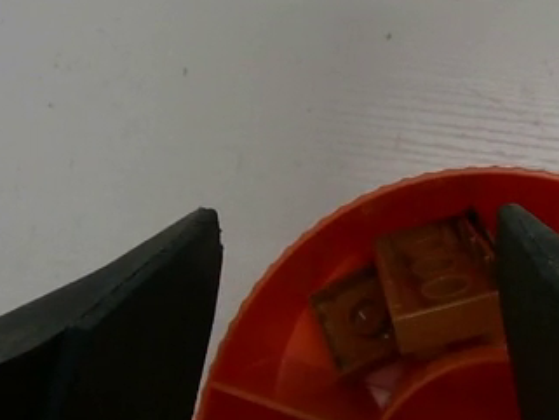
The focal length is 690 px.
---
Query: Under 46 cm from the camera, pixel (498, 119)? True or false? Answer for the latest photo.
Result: True.
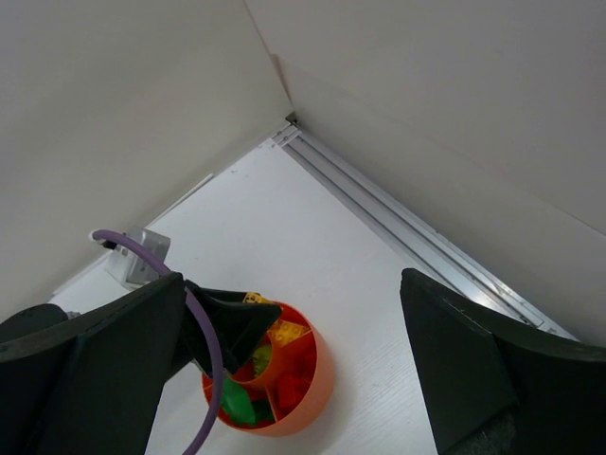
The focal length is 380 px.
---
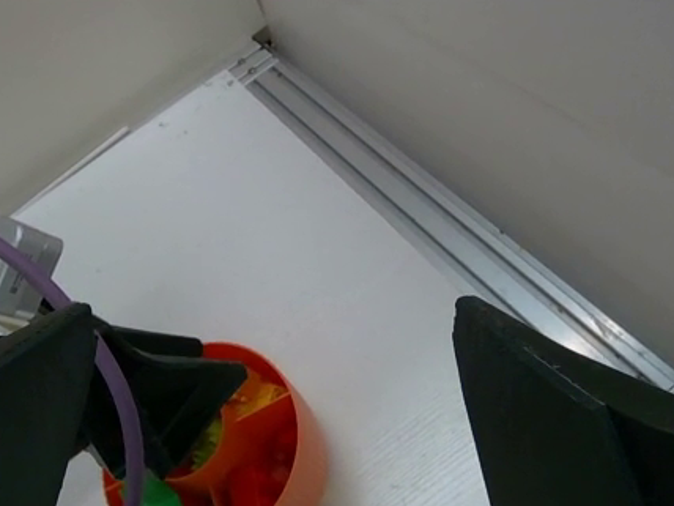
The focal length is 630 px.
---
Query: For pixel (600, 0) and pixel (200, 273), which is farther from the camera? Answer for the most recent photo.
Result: pixel (200, 273)
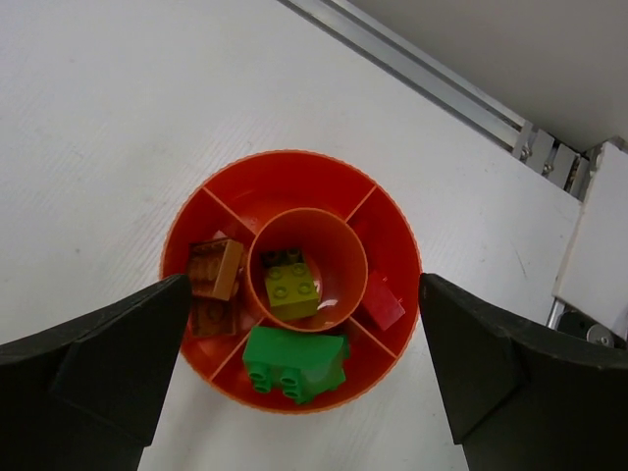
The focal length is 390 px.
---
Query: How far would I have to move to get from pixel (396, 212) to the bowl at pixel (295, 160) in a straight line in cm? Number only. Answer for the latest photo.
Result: 6.9
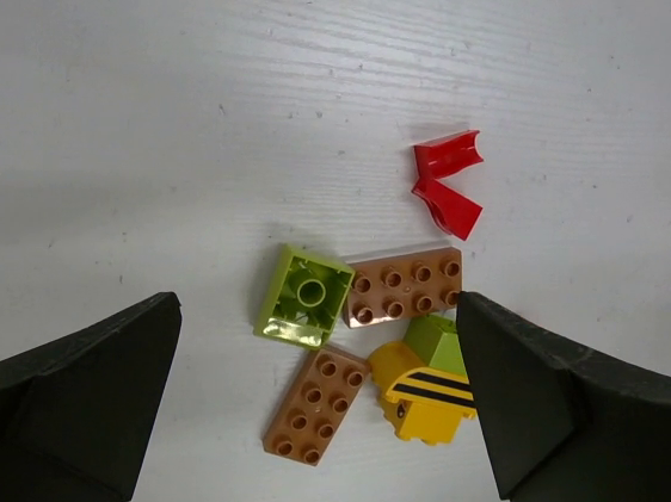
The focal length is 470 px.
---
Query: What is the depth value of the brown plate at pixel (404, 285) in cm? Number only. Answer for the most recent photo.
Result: 23.7
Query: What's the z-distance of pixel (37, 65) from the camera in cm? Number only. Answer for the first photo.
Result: 31.2
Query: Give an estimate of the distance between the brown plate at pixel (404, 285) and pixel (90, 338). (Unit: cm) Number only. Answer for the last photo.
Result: 16.0
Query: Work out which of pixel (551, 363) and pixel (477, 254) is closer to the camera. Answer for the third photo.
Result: pixel (551, 363)
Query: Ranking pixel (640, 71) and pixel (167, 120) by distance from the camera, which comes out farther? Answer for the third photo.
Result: pixel (167, 120)
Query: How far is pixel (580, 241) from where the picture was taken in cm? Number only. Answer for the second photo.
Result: 36.2
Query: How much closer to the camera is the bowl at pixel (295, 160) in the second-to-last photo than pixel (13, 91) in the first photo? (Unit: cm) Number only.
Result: 7.9
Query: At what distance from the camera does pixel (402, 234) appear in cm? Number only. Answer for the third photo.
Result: 59.6
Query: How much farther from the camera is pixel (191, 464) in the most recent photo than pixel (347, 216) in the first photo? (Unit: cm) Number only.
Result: 6.1
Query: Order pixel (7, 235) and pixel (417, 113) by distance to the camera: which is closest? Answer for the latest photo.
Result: pixel (7, 235)
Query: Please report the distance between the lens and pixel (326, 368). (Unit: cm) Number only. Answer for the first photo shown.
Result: 22.6
